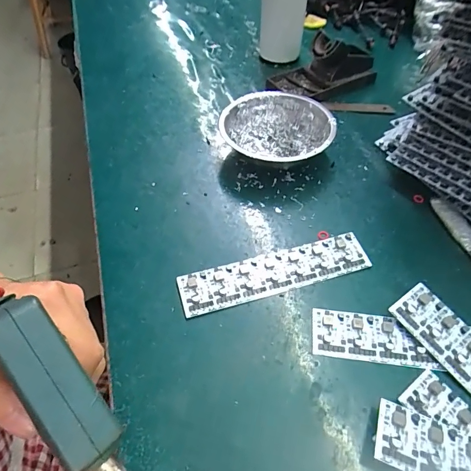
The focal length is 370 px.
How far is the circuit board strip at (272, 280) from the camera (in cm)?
33.5
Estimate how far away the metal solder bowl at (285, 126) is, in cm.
42.6
